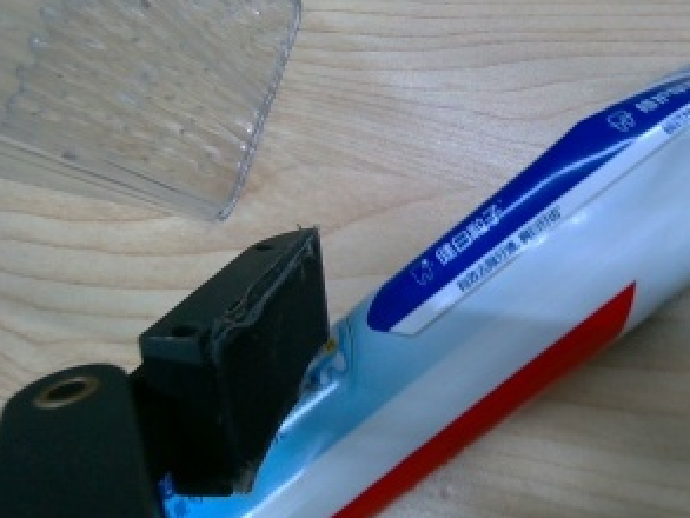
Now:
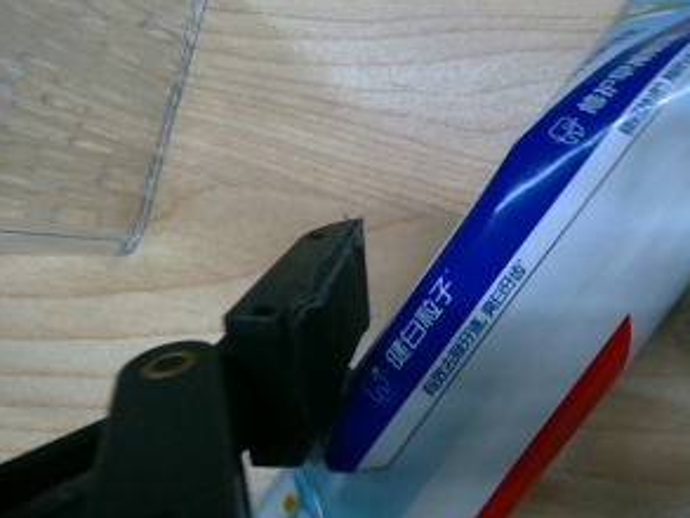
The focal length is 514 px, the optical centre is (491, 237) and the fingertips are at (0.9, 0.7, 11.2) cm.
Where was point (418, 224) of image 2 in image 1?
[466, 195]
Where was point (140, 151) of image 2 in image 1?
[240, 137]
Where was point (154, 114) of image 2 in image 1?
[253, 108]
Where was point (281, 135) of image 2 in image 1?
[353, 125]
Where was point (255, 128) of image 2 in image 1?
[332, 119]
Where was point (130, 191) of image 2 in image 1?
[229, 169]
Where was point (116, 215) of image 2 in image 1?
[215, 188]
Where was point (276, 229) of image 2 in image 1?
[346, 200]
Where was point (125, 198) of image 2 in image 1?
[224, 174]
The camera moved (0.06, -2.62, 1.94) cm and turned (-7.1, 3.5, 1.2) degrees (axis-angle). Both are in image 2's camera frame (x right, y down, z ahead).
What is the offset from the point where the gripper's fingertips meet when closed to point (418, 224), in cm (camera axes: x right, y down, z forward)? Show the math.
In image 1: (466, 195)
Lens distortion: small
Without the rotation = (466, 195) rotated by (7.1, -3.5, -1.2) degrees = (432, 130)
Shift in y = 130 - 224 = -94 px
Pixels from centre = 130 - 237 = -107 px
Depth = (focal length * move down - pixels from centre * move ahead) / shift = (514 * (-2.62) - (-107) * 1.94) / (-94) = (-1346.68 - (-207.58)) / (-94) = -1139.1 / (-94) = 12.1 cm
Right of the camera = (x - centre x) * depth / focal length = (418 - 491) * 12.1 / 514 = -1.7 cm
Down from the camera = (y - centre y) * depth / focal length = (224 - 237) * 12.1 / 514 = -0.3 cm
Offset = (right, down, depth) - fingertips = (-1.7, -0.3, 12.1) - (0.9, 0.7, 11.2) = (-2.6, -1.0, 0.9) cm
Between the fingers? maybe
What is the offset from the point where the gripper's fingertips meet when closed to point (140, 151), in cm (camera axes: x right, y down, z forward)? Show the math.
In image 1: (240, 137)
Lens distortion: small
Without the rotation = (240, 137) rotated by (7.1, -3.5, -1.2) degrees = (188, 70)
Shift in y = 70 - 151 = -81 px
Pixels from centre = 70 - 237 = -167 px
Depth = (focal length * move down - pixels from centre * move ahead) / shift = (514 * (-2.62) - (-167) * 1.94) / (-81) = (-1346.68 - (-323.98)) / (-81) = -1022.7 / (-81) = 12.6 cm
Right of the camera = (x - centre x) * depth / focal length = (140 - 491) * 12.6 / 514 = -8.6 cm
Down from the camera = (y - centre y) * depth / focal length = (151 - 237) * 12.6 / 514 = -2.1 cm
Offset = (right, down, depth) - fingertips = (-8.6, -2.1, 12.6) - (0.9, 0.7, 11.2) = (-9.5, -2.8, 1.4) cm
Between the fingers? no
